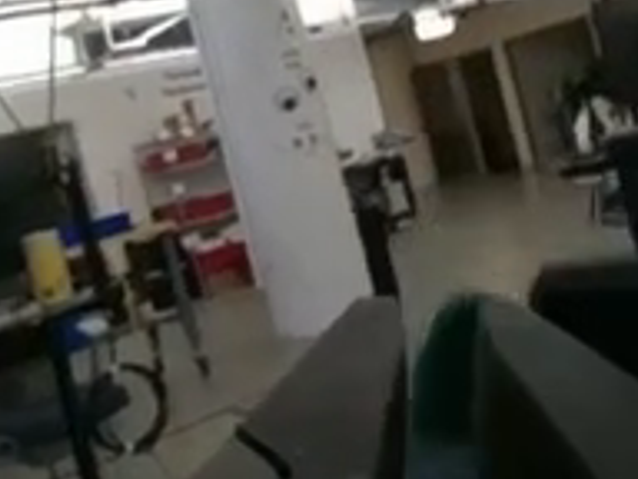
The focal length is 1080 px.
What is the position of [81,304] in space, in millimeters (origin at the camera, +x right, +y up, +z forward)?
(-721, -192, 3313)

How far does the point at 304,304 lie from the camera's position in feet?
20.538

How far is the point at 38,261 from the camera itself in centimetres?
328.4

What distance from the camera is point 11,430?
3.996 m

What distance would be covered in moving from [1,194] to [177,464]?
174.0 cm

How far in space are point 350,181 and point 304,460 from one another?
20.605 feet

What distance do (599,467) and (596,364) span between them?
0.058 ft

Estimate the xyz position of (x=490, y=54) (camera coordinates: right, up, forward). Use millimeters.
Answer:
(990, 1071, 6159)

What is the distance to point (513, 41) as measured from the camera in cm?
610.8

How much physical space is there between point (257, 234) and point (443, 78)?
4.636 feet

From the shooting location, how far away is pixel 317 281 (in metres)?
6.262

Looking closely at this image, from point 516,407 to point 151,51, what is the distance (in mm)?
6436

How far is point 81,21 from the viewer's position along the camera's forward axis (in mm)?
6119

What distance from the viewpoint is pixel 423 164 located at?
20.564 ft

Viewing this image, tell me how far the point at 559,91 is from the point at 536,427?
619.5 centimetres

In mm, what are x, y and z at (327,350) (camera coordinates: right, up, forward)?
(1, -9, 92)

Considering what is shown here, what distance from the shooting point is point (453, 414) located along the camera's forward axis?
0.098 metres

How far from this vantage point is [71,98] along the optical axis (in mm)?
6096
